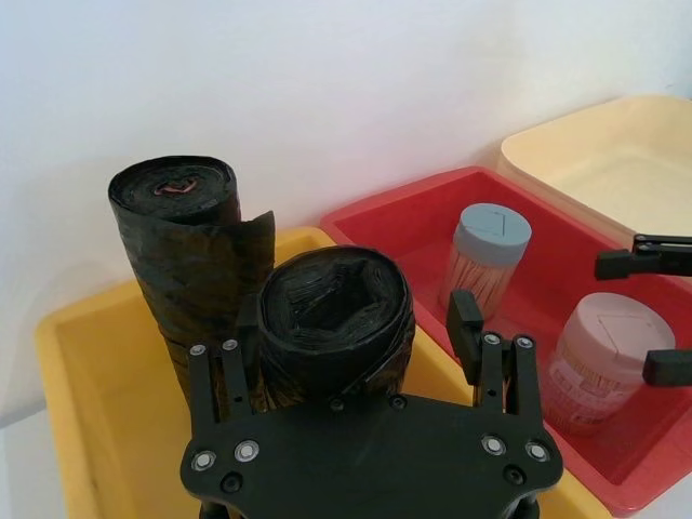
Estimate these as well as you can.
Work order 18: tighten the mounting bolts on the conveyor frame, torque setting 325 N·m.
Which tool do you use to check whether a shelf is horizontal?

A spirit level

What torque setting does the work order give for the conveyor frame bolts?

325 N·m

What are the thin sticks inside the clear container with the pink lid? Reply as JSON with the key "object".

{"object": "toothpicks"}

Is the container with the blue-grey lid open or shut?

It is shut.

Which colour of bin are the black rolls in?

The yellow bin

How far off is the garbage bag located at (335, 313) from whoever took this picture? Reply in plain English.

The distance between the camera and the garbage bag located at (335, 313) comes out to 12.6 centimeters.

